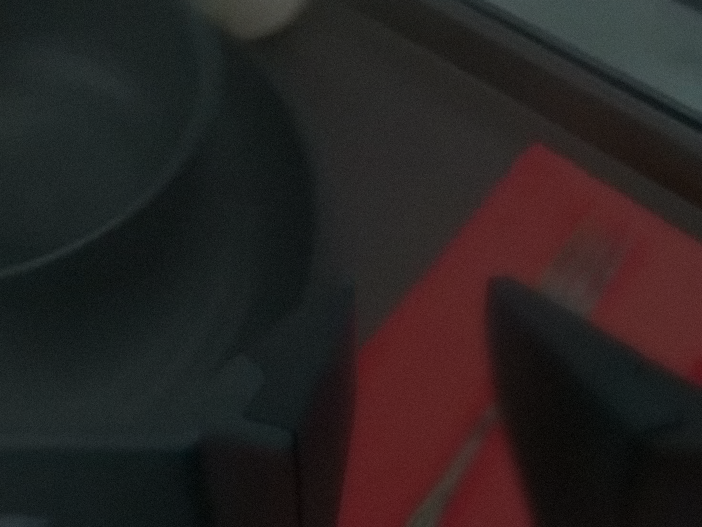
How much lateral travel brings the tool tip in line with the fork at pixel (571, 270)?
The lateral offset of the fork at pixel (571, 270) from the gripper fingertips is 8.2 cm to the right.
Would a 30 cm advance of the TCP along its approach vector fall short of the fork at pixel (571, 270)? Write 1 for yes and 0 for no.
0
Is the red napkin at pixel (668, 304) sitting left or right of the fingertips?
To line up with the red napkin at pixel (668, 304), the gripper must shift right.
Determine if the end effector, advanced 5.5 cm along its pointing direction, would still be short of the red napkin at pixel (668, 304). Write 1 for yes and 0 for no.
1
